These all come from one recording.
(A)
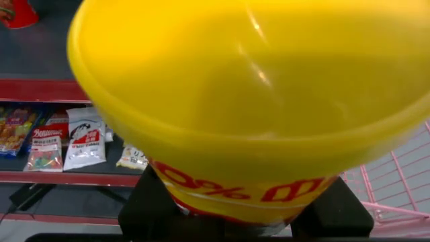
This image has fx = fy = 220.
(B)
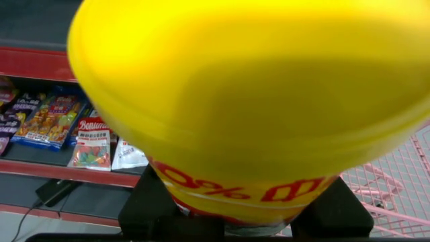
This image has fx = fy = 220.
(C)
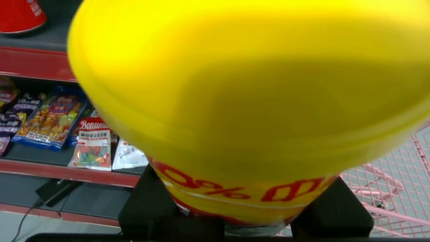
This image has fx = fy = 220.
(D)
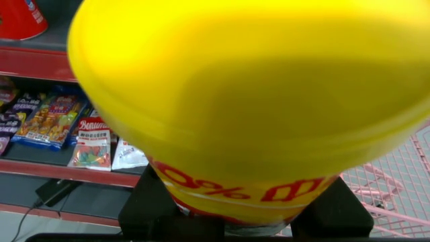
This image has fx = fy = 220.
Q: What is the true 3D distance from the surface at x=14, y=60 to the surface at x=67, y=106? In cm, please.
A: 47.2 cm
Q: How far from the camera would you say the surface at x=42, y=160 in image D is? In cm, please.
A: 65.2 cm
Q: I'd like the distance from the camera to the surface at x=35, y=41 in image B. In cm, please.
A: 30.6 cm
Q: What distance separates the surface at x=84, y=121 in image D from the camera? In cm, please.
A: 69.7 cm
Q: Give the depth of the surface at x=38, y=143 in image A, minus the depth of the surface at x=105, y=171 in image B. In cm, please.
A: 11.3 cm
